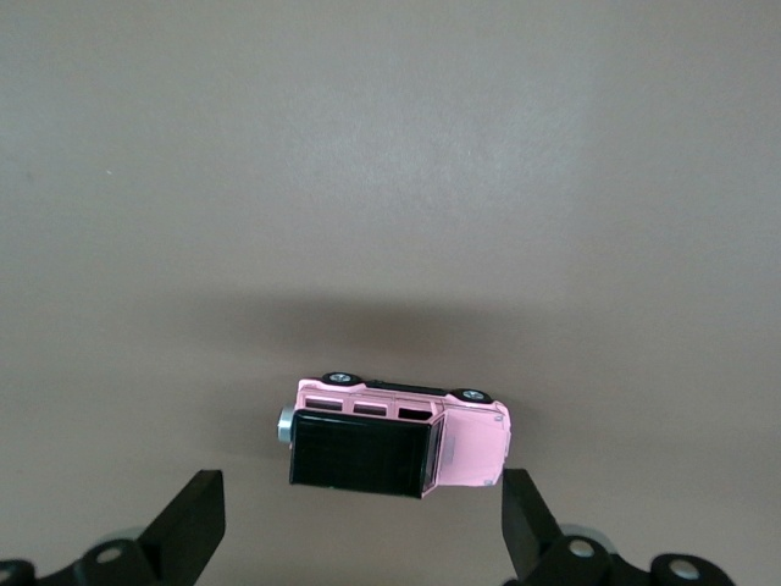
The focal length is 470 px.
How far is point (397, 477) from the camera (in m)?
0.248
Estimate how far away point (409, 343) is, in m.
0.286
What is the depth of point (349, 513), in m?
0.303
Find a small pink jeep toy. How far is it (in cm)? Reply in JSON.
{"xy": [372, 436], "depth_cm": 24.5}
